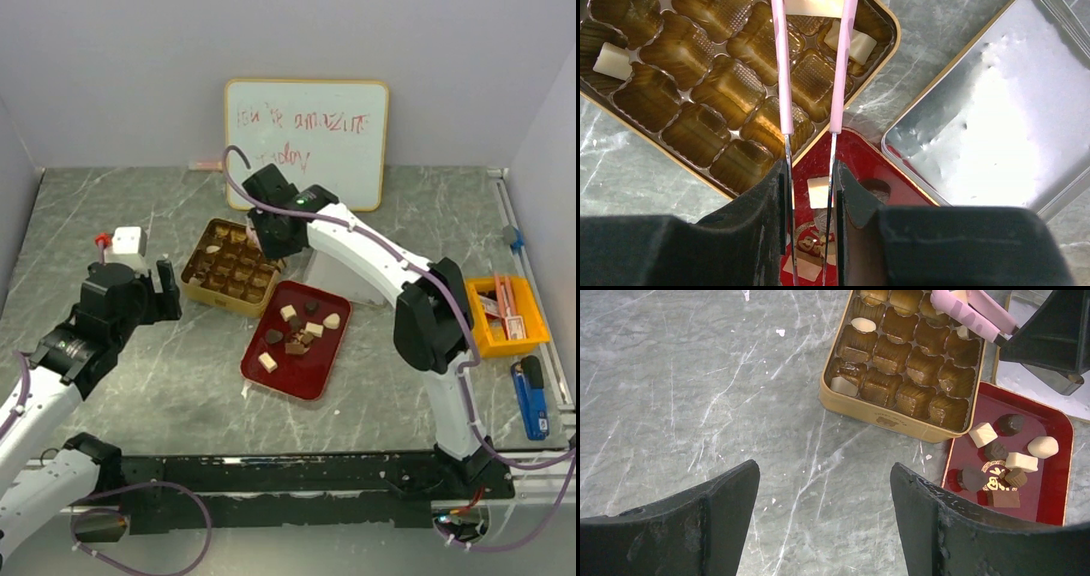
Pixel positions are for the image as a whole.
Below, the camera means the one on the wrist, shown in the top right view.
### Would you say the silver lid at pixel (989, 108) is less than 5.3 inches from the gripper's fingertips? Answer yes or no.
No

